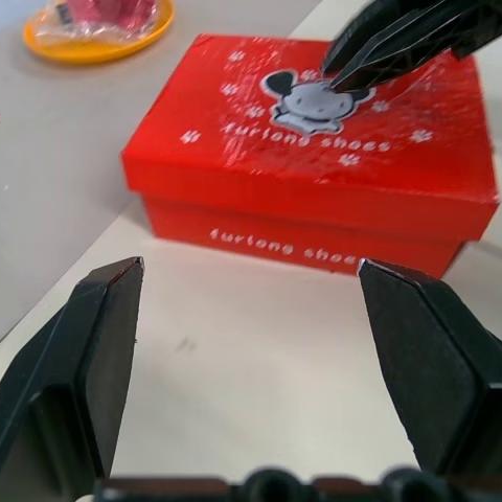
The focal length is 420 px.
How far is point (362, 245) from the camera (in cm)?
23.4
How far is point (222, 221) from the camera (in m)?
0.260
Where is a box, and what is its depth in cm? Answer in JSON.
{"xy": [250, 159], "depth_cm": 22.5}
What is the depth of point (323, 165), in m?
0.216
